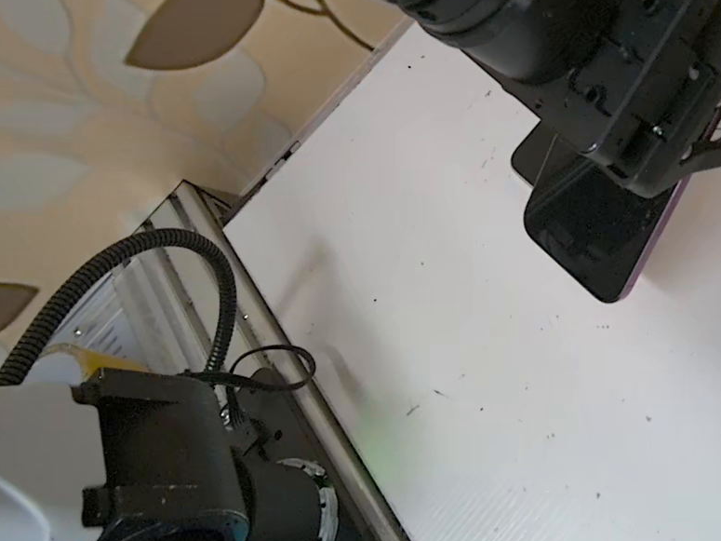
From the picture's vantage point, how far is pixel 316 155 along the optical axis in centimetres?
53.4

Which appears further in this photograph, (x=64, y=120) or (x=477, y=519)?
(x=64, y=120)

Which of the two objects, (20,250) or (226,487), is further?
(20,250)

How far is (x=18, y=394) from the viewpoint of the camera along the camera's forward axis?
0.962 feet

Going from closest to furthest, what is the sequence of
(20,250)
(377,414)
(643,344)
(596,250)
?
(596,250), (643,344), (377,414), (20,250)

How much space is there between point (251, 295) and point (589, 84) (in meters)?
0.364

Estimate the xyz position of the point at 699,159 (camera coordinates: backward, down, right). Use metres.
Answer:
(-0.203, -0.038, 0.122)

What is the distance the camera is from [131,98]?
1.840 ft

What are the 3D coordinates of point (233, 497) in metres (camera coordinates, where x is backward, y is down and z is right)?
(-0.322, 0.095, -0.051)

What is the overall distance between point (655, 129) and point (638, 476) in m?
0.183

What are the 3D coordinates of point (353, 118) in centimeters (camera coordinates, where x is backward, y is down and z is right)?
(-52.4, -11.5, 0.0)

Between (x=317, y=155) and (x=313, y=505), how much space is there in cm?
25.9

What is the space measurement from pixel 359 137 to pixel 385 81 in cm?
4.9

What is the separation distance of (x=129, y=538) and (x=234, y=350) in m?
0.210

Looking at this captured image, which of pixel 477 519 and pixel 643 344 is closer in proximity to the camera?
pixel 643 344

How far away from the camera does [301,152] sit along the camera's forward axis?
1.790ft

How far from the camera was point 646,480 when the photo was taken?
29.2cm

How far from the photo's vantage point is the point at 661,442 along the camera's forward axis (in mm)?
292

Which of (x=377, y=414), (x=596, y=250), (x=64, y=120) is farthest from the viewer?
(x=64, y=120)

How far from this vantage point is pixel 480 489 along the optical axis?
347mm

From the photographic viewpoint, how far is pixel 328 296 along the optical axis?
1.539 ft

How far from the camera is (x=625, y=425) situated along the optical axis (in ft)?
1.008

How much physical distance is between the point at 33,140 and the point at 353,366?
11.70 inches
